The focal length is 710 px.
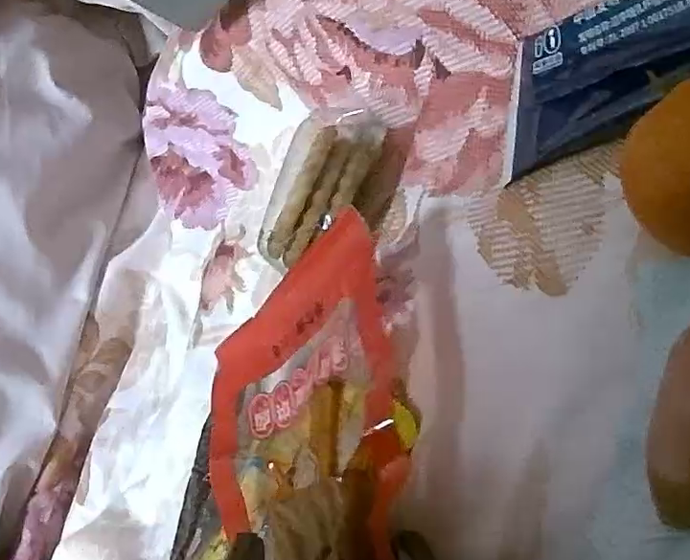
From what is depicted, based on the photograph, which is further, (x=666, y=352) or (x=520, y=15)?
(x=520, y=15)

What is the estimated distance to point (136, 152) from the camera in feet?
1.559

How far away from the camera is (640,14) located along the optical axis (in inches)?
5.82

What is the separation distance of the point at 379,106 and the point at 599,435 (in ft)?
0.493

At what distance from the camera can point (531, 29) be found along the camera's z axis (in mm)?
187

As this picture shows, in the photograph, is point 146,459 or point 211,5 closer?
point 211,5

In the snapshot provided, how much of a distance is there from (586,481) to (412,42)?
0.500ft

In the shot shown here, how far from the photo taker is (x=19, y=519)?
0.378 metres

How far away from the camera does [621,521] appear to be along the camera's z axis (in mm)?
117

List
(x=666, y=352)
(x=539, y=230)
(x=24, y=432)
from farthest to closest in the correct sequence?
(x=24, y=432) → (x=539, y=230) → (x=666, y=352)

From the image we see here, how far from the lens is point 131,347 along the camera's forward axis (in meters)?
0.423

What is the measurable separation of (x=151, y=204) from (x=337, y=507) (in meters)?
0.360

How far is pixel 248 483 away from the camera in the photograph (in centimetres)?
14.7

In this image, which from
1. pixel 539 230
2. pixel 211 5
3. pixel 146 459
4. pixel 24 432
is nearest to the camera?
pixel 539 230

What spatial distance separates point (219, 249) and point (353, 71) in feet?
0.395

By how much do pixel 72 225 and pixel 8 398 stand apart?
0.115m

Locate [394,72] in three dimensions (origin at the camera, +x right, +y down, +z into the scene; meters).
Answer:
(0.017, -0.071, 0.236)

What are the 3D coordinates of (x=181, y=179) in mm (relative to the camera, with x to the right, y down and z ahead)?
(-84, -53, 359)

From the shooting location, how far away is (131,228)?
0.446 meters

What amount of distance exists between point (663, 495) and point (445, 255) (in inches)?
3.96

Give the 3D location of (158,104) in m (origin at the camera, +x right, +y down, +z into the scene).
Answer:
(-0.099, -0.096, 0.366)

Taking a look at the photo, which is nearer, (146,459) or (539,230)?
(539,230)

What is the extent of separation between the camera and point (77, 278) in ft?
1.367
